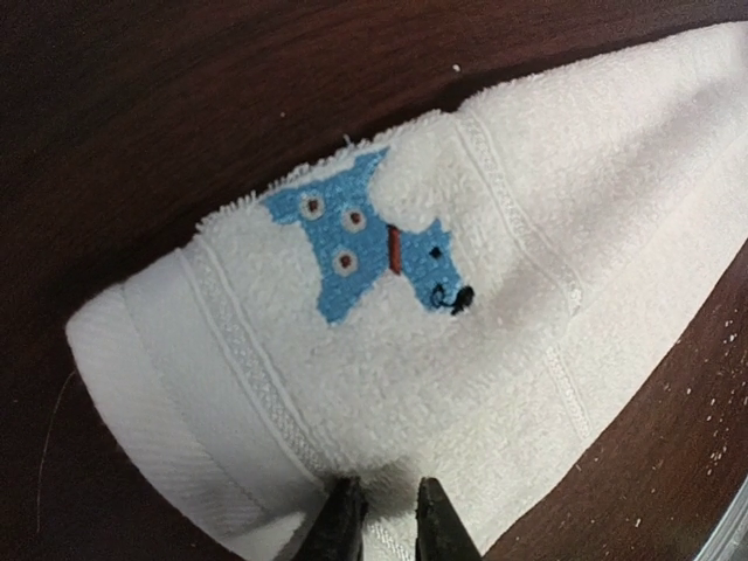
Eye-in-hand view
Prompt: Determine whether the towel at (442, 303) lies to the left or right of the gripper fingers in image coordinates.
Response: right

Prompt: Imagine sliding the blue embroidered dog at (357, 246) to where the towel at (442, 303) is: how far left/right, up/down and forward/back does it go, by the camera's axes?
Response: 2 cm right / 1 cm down / 1 cm forward

